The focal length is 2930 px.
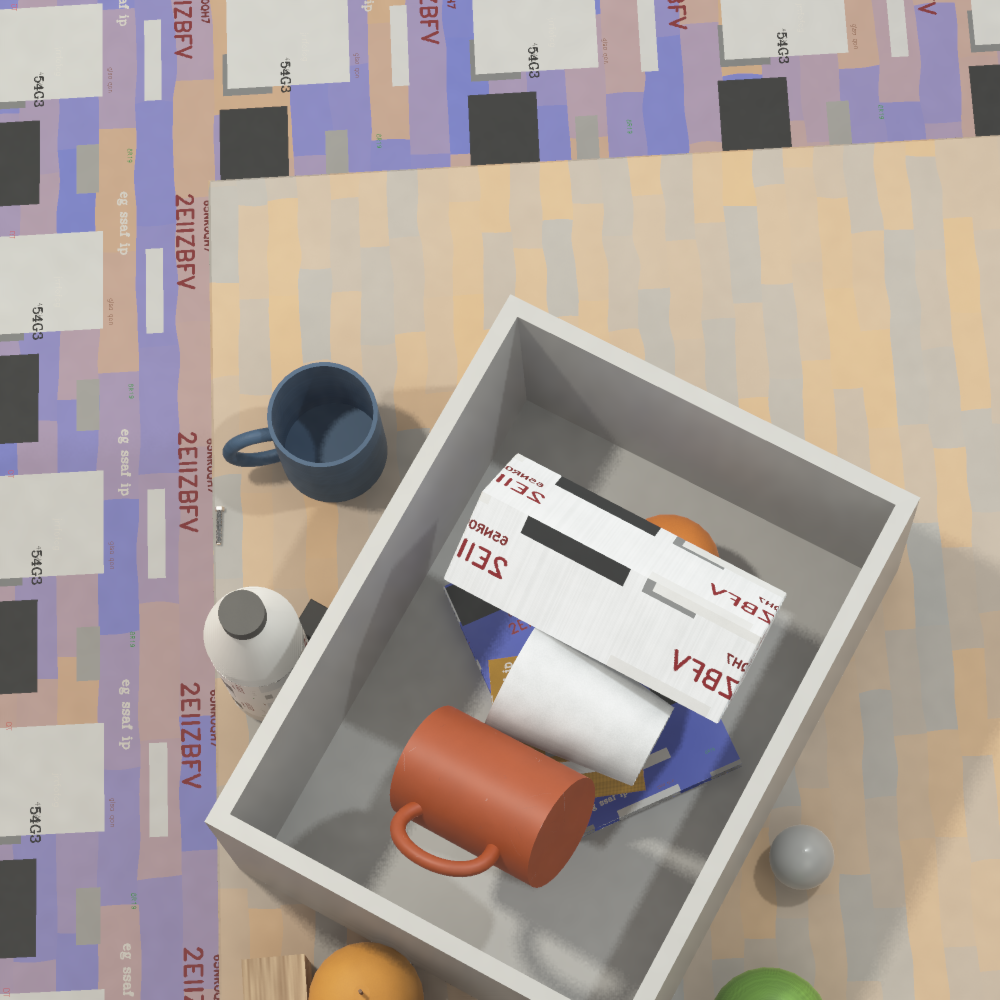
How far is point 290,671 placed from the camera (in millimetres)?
1932

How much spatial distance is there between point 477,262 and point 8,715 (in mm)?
1063

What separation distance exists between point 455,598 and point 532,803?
0.873 ft

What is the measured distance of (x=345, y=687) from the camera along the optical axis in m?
1.980

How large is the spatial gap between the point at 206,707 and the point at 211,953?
0.250 meters

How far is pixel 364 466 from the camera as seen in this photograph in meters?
2.030

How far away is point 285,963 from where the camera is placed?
1.937 metres

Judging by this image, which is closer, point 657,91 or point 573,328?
point 573,328

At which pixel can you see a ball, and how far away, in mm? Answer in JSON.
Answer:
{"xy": [801, 857], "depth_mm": 1941}

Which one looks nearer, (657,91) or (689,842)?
(689,842)

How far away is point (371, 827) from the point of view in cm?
200.1

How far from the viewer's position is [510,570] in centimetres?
185.2

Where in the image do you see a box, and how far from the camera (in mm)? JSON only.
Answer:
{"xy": [614, 586], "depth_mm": 1833}

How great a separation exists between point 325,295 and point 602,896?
1.578 feet

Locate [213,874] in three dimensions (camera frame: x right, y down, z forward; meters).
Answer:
(-0.286, 0.374, 2.927)

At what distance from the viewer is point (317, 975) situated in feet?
6.314

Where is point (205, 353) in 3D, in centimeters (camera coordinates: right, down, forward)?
(-31.1, -15.5, 309.2)

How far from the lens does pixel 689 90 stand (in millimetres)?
3156

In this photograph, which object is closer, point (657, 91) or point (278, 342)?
point (278, 342)
